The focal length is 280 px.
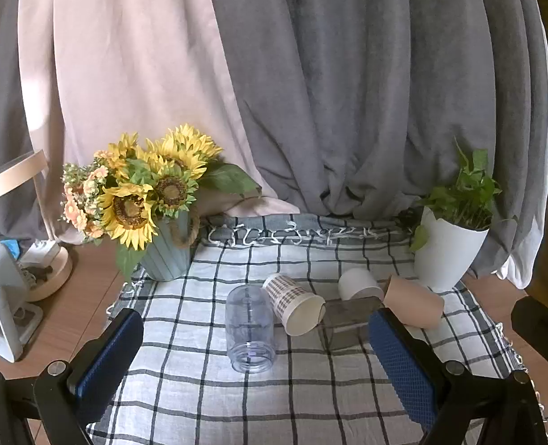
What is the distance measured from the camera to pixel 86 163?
1.574ft

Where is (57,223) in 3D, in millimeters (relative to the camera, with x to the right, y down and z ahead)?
(-577, -4, 571)

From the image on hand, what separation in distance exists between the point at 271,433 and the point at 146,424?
0.161 meters

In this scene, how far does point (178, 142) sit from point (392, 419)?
52.2cm

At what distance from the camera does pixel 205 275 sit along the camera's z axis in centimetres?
51.1

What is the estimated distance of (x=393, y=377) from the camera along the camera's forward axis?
80mm

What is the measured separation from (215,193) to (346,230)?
297mm

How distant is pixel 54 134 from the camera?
0.477m

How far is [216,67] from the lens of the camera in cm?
48.3

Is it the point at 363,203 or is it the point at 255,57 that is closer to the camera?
the point at 255,57

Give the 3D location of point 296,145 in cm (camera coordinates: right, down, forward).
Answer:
(4.3, -14.4, 50.2)

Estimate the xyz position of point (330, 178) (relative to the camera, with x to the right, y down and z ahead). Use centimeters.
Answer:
(11.9, -9.1, 56.0)

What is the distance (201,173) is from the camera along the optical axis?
15.37 inches

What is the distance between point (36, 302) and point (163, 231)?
0.366 meters

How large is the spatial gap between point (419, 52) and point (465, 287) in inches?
18.72

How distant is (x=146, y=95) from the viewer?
17.98 inches

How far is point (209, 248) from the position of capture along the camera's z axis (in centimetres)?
58.1

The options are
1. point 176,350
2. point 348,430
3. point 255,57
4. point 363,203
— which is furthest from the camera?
point 363,203

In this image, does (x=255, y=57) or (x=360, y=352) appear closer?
(x=360, y=352)

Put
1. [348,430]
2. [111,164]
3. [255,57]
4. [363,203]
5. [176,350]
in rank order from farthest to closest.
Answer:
[363,203]
[255,57]
[176,350]
[111,164]
[348,430]

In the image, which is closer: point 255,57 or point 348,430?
point 348,430

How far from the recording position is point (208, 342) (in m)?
0.380

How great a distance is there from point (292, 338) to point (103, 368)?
36.3 cm
